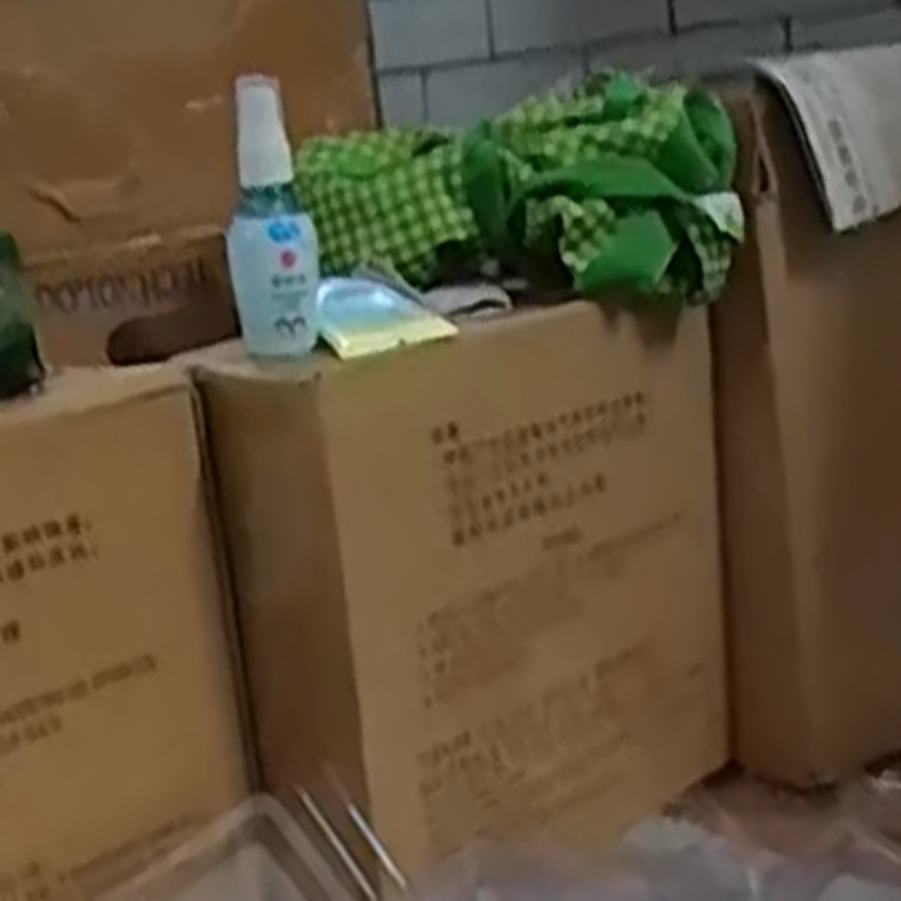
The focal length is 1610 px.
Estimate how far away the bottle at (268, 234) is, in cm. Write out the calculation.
Endpoints: (272, 76), (272, 359)
Physical size ≈ 12.4 cm
Size in pixels = 359 − 76 = 283 px
Distance from the camera = focal length × physical size ÷ size in pixels = 1610 × 12.4 ÷ 283 = 70.5 cm
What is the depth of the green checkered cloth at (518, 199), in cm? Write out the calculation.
Endpoints: (293, 179), (741, 208)
Physical size ≈ 22.3 cm
Size in pixels = √((741 − 293)² + (208 − 179)²) = 449 px
Distance from the camera = focal length × physical size ÷ size in pixels = 1610 × 22.3 ÷ 449 = 80.0 cm
